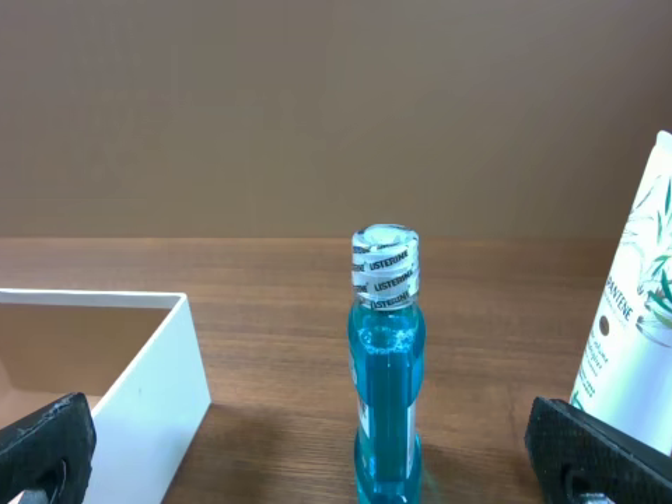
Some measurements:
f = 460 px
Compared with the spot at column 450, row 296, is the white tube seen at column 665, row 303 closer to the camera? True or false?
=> True
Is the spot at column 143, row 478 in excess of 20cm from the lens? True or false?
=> True
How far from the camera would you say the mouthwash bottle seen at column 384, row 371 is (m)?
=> Maybe 0.201m.
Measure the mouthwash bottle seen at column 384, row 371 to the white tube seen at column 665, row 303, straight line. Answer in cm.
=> 11.5cm
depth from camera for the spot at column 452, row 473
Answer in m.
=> Its depth is about 0.293m.
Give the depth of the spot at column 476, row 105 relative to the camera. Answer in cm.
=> Its depth is about 53.7cm.
